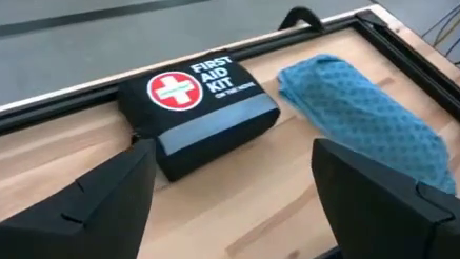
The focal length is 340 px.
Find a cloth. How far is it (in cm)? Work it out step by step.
Position in the image: (360, 118)
Endpoints: (293, 65), (455, 191)
Apparent size = sqrt((455 - 293)^2 + (191 - 65)^2) = 205 px
Actual size: about 29.9 cm
Depth = focal length * actual size / apparent size = 340 * 29.9 / 205 = 49.6 cm
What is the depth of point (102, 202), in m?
0.07
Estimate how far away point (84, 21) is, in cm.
182.3
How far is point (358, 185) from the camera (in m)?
0.08
